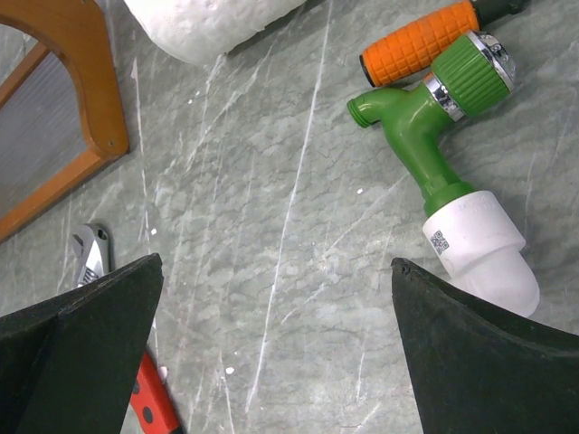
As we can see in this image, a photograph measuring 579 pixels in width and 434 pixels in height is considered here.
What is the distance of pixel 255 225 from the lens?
0.982 feet

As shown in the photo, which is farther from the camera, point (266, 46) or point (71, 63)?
point (71, 63)

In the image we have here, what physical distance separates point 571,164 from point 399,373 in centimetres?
14.9

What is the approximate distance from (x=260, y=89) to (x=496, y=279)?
8.46 inches

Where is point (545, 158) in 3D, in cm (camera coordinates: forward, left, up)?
(20.2, -13.3, 3.0)

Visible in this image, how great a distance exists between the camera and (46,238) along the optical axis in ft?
1.52

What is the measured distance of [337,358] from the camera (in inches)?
10.18

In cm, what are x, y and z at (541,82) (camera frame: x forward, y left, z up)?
(20.4, -13.2, 7.1)

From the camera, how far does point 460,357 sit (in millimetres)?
88

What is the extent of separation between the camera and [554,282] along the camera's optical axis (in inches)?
7.78

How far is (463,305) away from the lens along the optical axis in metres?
0.09

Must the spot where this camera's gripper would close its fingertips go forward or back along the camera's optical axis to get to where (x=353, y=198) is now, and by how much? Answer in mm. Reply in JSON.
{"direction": "forward", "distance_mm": 109}

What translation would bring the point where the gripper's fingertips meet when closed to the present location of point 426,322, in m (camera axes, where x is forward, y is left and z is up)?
(-0.040, -0.044, -0.011)

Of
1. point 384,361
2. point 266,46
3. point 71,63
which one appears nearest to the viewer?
point 384,361

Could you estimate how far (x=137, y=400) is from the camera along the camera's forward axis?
0.34m

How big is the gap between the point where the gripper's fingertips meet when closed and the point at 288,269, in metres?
0.14

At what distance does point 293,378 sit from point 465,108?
0.20 meters

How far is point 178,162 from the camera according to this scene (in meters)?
0.35

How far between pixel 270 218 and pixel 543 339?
0.23 meters

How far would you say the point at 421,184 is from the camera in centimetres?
20.9

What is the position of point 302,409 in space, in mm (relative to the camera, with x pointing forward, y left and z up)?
(271, -9, -133)

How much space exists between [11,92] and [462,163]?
1.761 ft

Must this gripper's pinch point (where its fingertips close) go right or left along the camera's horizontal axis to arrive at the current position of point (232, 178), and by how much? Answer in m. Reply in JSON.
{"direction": "left", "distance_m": 0.039}

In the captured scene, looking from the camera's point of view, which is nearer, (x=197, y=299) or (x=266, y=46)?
(x=266, y=46)

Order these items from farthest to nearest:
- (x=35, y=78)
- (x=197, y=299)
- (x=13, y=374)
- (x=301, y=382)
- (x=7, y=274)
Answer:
(x=7, y=274) > (x=35, y=78) > (x=197, y=299) > (x=301, y=382) > (x=13, y=374)

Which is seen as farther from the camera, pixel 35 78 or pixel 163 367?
pixel 35 78

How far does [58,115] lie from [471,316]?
0.48m
